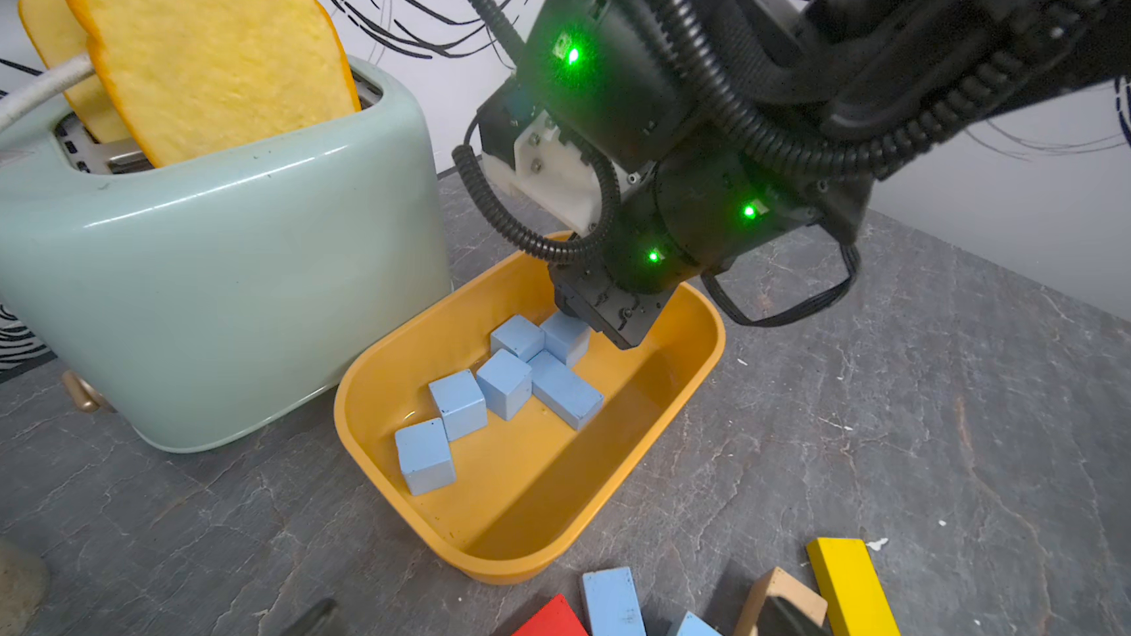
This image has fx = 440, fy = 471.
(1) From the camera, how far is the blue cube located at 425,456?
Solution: 26.7 centimetres
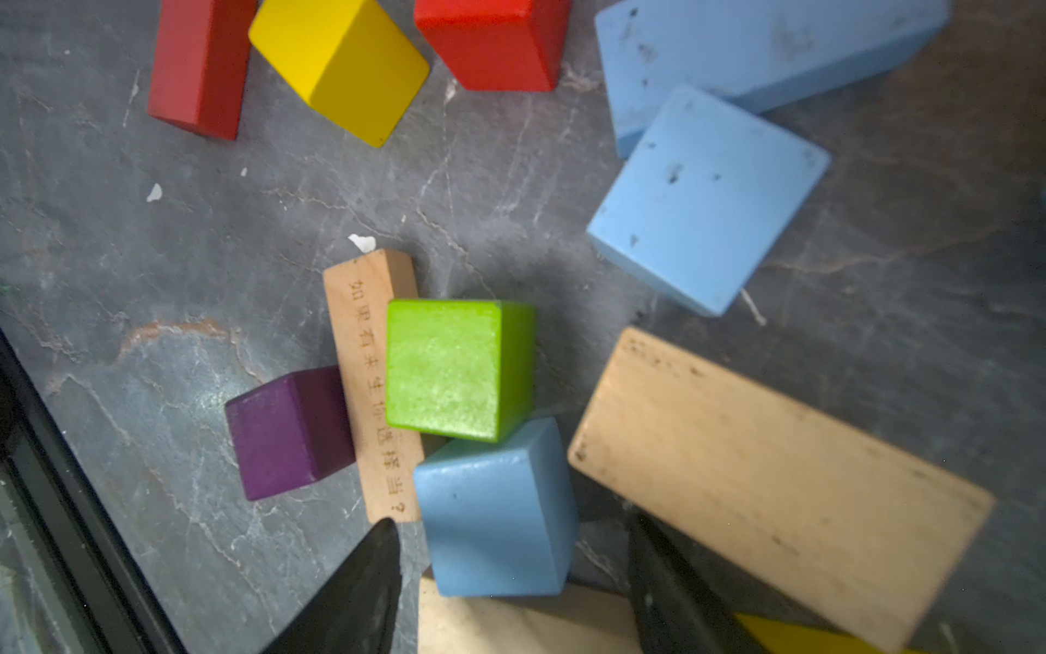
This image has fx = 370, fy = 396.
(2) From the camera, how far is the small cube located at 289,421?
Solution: 10.1 centimetres
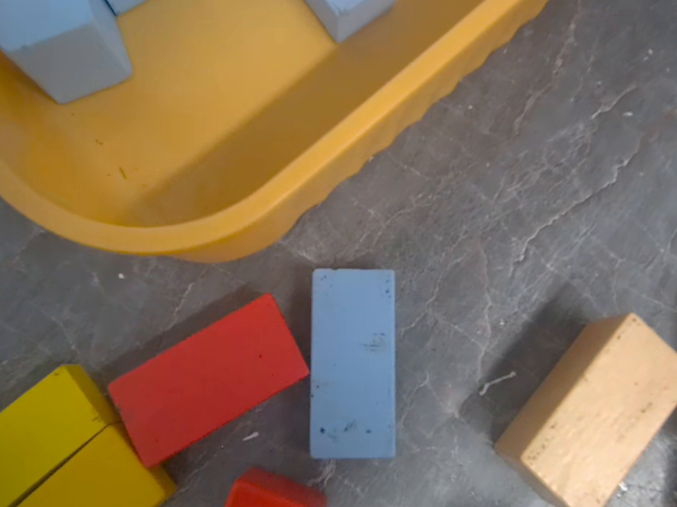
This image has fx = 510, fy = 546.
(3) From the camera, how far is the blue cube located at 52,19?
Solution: 15.9 centimetres
